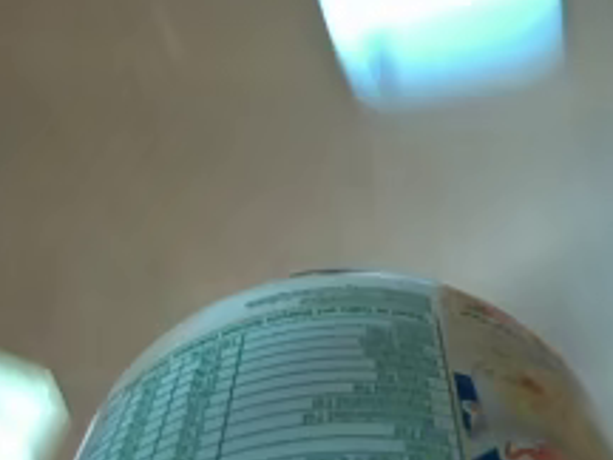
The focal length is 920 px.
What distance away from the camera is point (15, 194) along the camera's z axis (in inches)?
17.22

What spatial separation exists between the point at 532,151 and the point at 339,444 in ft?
1.031

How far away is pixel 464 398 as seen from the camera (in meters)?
0.086

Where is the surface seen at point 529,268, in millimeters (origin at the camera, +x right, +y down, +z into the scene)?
(91, 16, 367)

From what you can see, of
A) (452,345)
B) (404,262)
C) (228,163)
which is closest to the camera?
(452,345)

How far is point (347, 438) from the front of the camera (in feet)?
0.262

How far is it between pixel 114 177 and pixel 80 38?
0.073 meters

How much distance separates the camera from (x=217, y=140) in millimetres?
416

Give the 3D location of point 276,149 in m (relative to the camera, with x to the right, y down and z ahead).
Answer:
(-0.012, -0.035, 0.407)

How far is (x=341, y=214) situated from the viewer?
39.3cm

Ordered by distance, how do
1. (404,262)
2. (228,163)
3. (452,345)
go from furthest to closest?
(228,163) > (404,262) > (452,345)

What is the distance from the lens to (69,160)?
1.423 feet

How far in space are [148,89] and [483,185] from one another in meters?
0.161

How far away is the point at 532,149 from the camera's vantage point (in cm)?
37.7

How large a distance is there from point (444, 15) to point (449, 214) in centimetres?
8.3

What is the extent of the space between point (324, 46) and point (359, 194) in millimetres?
70

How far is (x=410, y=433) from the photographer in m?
0.081

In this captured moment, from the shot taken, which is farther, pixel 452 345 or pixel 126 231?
pixel 126 231

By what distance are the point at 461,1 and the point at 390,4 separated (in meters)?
0.026

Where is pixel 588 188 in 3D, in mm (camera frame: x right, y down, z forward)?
(115, -17, 367)

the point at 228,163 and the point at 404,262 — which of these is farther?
the point at 228,163

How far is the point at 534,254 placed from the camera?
368mm
